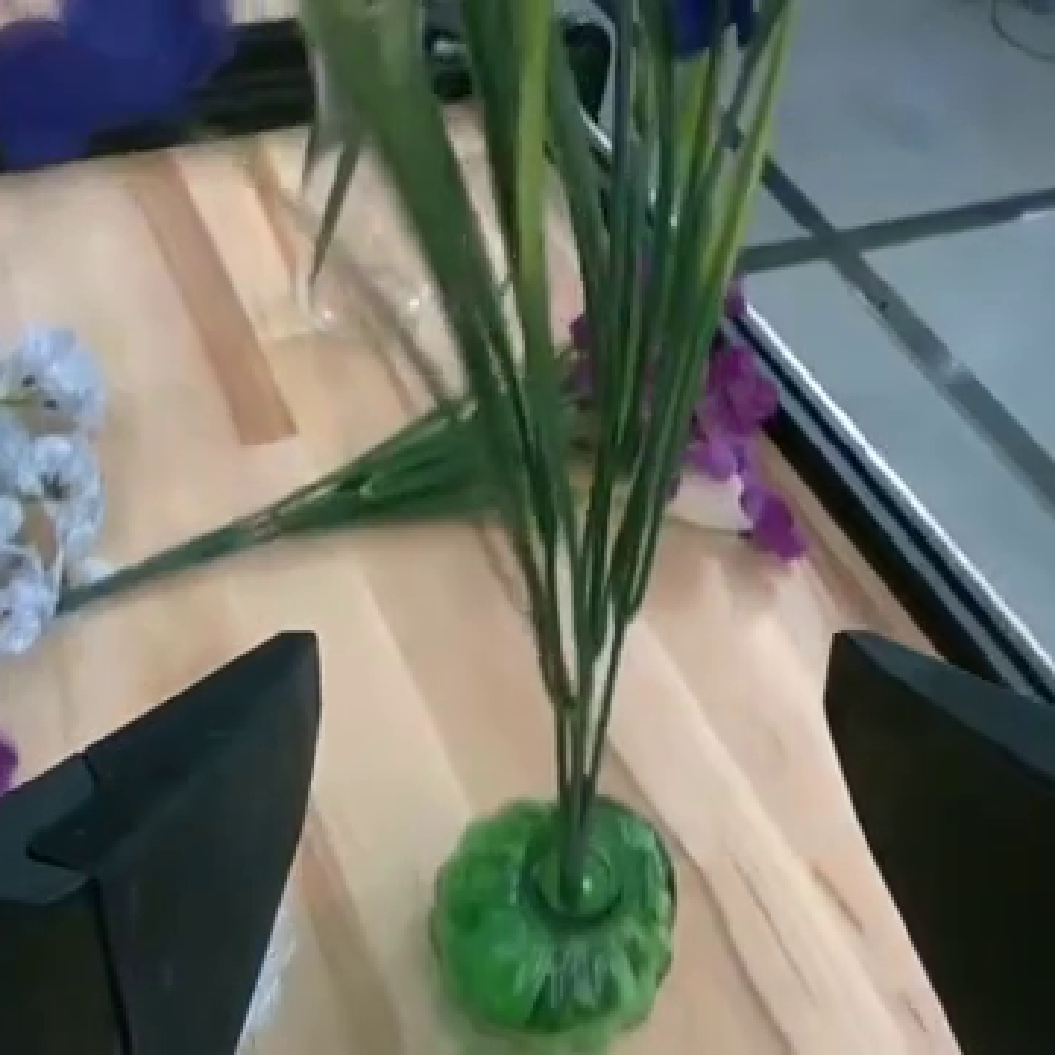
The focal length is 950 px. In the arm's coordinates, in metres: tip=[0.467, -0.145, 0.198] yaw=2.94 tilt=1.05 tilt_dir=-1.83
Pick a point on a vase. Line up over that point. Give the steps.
Vase: at (555, 924)
Where the gripper would land: (486, 1004)
Error right in the image ~ 0.014 m
Error up in the image ~ 0.012 m
Image right, in the arm's axes = (cos(yaw), sin(yaw)) = (cos(2.94), sin(2.94)) = (-0.980, 0.200)
Image up, in the arm's axes = (-sin(yaw), cos(yaw)) = (-0.200, -0.980)
Move = error right * image right + error up * image up = 0.014 * (-0.980, 0.200) + 0.012 * (-0.200, -0.980) = (-0.016, -0.009) m
Target = tip + move = (0.467, -0.145) + (-0.016, -0.009) = (0.451, -0.154) m
Distance to move = sqrt((-0.016)**2 + (-0.009)**2) = 0.018 m
Lined up to begin with (within 0.02 m)? 0.018 < 0.02, so yes
